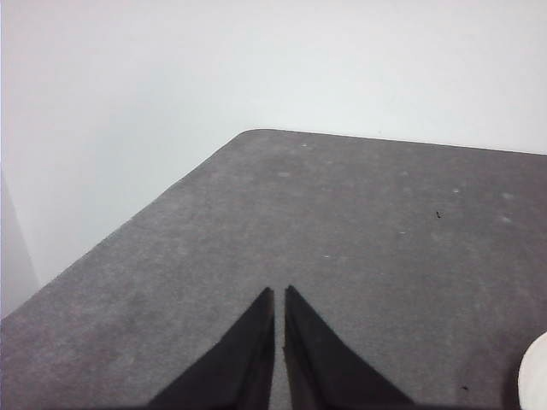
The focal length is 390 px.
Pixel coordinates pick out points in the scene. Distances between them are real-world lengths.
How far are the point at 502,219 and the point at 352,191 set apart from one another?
179 mm

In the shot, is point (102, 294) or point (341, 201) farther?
point (341, 201)

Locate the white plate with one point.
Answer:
(535, 384)

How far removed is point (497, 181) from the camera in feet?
1.841

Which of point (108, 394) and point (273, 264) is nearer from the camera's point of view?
point (108, 394)

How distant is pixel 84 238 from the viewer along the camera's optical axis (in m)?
0.953

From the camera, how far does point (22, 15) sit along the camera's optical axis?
0.746 meters

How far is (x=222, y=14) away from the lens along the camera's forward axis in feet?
2.284

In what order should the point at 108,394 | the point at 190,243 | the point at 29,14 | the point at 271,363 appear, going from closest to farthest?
the point at 271,363, the point at 108,394, the point at 190,243, the point at 29,14

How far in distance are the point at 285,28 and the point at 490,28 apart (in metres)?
0.329

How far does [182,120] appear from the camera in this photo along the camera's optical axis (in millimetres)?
796

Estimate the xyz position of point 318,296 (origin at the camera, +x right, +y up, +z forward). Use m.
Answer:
(0.033, -0.079, 0.334)

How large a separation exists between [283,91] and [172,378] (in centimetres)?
58.3

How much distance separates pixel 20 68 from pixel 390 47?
2.378ft

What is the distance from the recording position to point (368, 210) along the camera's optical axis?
475 mm

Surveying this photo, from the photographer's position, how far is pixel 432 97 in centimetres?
67.8

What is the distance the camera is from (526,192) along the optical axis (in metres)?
0.527

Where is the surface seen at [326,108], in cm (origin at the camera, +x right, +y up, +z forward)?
(8.6, 18.2, 73.0)
